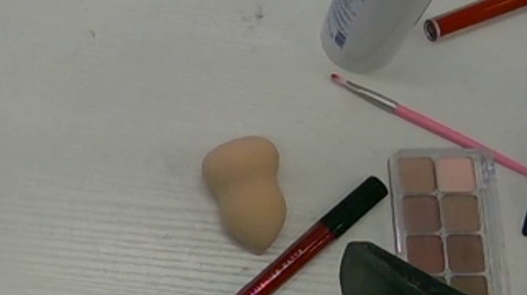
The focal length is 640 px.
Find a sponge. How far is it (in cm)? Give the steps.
Pixel: (245, 192)
Endpoints: (233, 139), (262, 253)
Size in pixels = sqrt((262 - 233)^2 + (253 - 139)^2) = 118 px
Actual size ≈ 5.9 cm
Distance = focal length * actual size / size in pixels = 640 * 5.9 / 118 = 32.0 cm
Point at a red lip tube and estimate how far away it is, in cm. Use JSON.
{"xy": [306, 249], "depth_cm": 32.2}
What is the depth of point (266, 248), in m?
0.322
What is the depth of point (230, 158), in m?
0.314
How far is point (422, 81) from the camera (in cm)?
35.2
